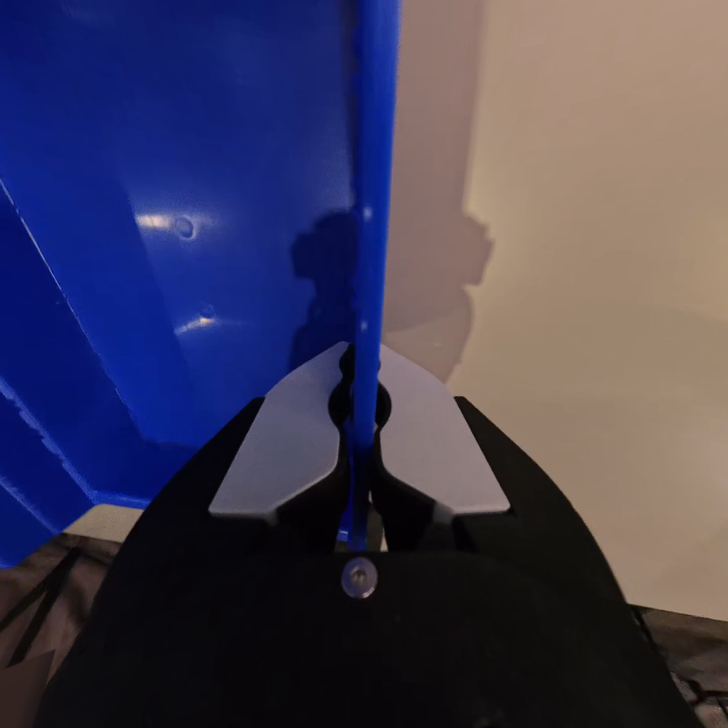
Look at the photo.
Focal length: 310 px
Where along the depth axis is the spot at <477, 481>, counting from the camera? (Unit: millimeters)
70mm
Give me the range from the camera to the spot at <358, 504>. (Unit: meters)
0.108m
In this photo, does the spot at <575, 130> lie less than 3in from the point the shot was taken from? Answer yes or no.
no
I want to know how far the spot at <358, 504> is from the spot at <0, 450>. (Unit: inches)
8.1in
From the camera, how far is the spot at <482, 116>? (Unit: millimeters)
118mm
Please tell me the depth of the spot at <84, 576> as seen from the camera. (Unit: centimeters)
45.1cm
